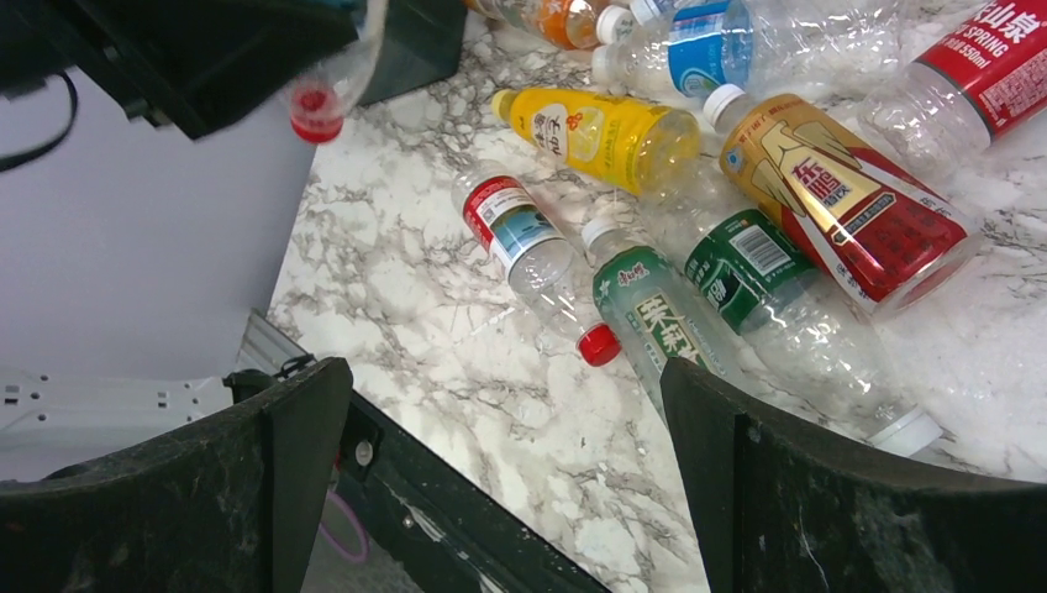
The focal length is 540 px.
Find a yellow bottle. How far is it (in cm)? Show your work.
Pixel: (622, 138)
Opposite edges: (585, 171), (603, 96)
Apparent size = sqrt((603 - 585)**2 + (171 - 96)**2) = 77 px
Actual size ~ 5.8 cm
Distance from the camera = focal length * actual size / apparent size = 540 * 5.8 / 77 = 40.7 cm
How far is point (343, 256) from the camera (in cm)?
71.3
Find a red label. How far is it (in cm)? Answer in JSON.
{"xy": [990, 56], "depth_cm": 26.5}
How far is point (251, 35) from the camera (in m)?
0.217
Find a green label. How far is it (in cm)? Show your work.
Pixel: (743, 260)
Opposite edges: (706, 298), (781, 233)
Apparent size = sqrt((781 - 706)**2 + (298 - 233)**2) = 99 px
Actual size ~ 6.0 cm
Distance from the camera = focal length * actual size / apparent size = 540 * 6.0 / 99 = 32.7 cm
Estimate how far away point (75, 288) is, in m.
0.677
